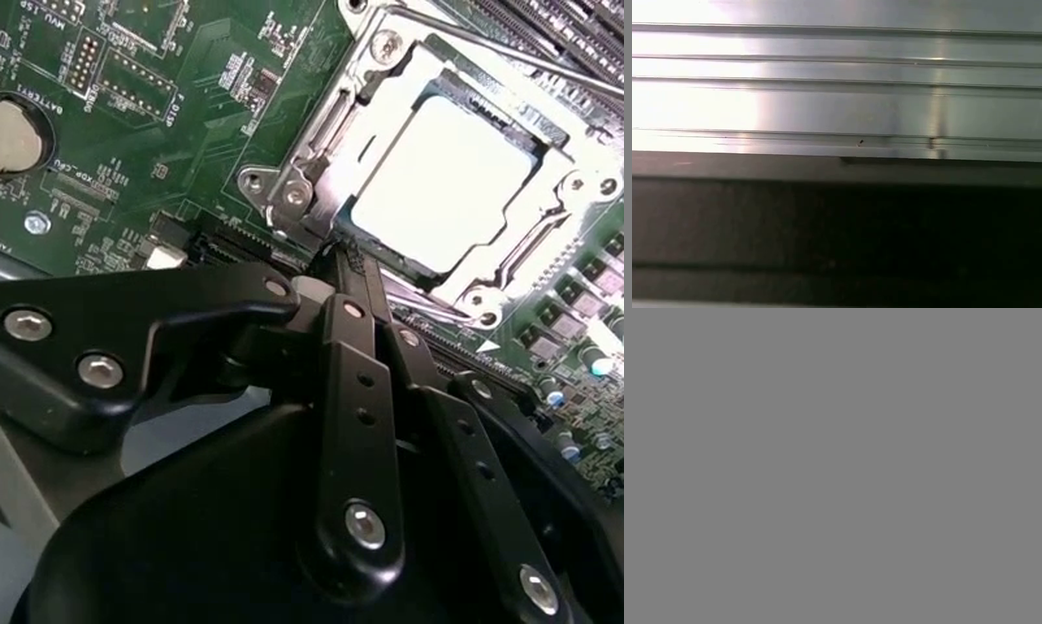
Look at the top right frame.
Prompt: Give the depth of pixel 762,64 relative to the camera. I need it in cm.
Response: 20.0 centimetres

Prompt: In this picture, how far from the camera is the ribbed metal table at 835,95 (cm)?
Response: 20.3 centimetres

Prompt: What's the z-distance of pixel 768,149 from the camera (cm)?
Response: 20.7 centimetres

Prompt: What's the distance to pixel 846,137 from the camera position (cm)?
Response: 20.5 centimetres

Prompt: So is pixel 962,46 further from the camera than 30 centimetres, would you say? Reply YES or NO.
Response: NO

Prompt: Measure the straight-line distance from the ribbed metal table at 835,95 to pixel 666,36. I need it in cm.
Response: 13.7 centimetres

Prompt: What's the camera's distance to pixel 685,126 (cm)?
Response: 20.6 centimetres

